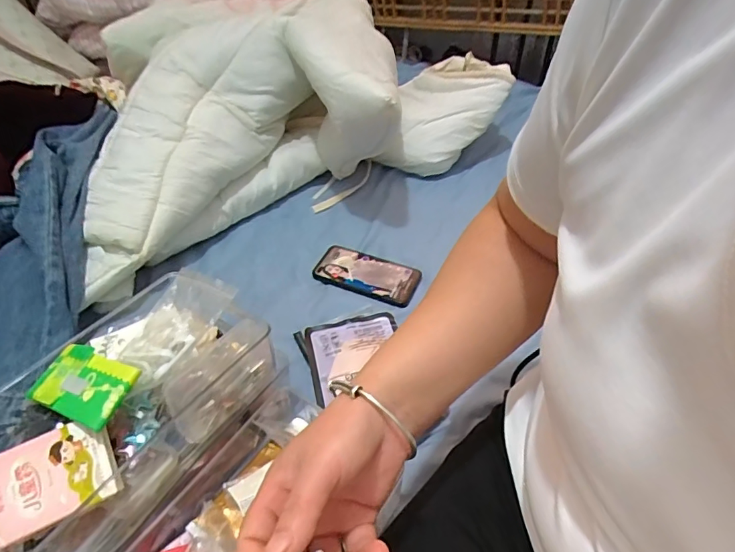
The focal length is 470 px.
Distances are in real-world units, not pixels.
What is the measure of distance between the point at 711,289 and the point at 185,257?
67.0cm

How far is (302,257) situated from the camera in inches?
28.72

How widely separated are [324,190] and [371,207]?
0.103 meters

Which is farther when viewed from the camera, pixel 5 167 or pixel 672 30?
pixel 5 167

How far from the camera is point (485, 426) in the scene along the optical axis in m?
0.440

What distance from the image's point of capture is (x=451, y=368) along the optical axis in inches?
12.75

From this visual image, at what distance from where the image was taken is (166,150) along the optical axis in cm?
67.9

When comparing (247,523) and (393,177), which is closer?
(247,523)

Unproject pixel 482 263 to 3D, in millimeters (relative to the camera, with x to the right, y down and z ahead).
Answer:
(85, -9, 352)

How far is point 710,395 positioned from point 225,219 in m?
0.704

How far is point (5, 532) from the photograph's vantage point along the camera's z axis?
0.342 meters

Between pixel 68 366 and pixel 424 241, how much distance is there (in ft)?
1.746

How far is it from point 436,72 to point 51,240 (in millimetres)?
739

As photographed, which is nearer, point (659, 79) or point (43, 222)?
point (659, 79)

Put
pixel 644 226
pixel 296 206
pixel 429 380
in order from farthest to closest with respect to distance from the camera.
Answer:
pixel 296 206 → pixel 429 380 → pixel 644 226

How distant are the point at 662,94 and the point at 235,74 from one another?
0.746 meters

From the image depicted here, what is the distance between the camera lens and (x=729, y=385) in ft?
0.472

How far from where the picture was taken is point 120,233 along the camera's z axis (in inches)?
23.91

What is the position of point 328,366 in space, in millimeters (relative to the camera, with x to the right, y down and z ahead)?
(-45, 105, 548)

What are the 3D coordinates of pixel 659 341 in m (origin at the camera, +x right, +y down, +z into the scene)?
(0.101, 0.023, 0.164)

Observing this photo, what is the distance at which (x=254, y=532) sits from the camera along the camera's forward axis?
0.907 feet

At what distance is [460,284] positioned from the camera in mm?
350

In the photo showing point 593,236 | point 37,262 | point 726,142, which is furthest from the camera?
point 37,262
